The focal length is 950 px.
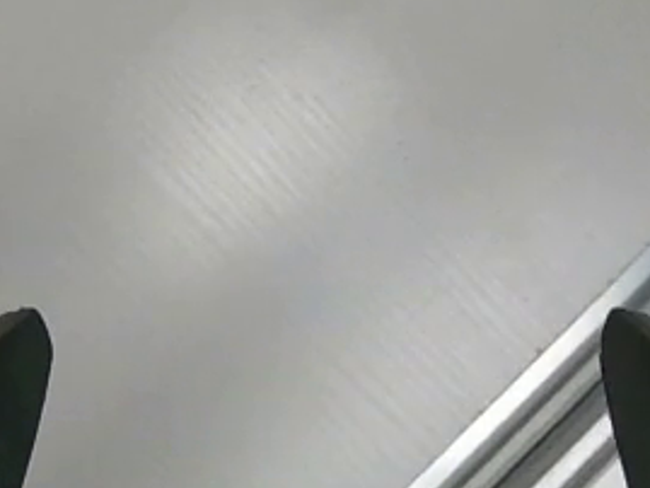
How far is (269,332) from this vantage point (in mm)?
390

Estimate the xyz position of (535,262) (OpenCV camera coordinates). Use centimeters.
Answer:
(8.9, 0.8, 41.3)

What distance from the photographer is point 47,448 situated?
1.226 feet

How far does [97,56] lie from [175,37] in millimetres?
31

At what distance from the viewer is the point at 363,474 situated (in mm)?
402

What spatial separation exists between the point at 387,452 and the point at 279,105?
0.154 m

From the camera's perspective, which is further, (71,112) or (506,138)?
(506,138)

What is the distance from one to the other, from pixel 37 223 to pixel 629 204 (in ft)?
0.834

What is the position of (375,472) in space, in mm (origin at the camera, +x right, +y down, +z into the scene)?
(19, 97, 403)

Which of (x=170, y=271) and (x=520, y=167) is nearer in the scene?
(x=170, y=271)

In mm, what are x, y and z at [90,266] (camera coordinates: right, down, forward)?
(-95, 9, 373)

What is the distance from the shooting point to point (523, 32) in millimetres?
407

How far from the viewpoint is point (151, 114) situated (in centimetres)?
37.5

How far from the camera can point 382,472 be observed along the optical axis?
1.324 feet

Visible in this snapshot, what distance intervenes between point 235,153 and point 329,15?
6.9 centimetres

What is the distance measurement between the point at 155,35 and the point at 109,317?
11.4 cm

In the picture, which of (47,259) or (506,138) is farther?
(506,138)

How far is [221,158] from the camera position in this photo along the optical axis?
0.382m

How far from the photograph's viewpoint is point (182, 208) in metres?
0.380

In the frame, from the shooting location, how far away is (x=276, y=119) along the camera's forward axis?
0.386 m

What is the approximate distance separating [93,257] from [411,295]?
13.3 centimetres
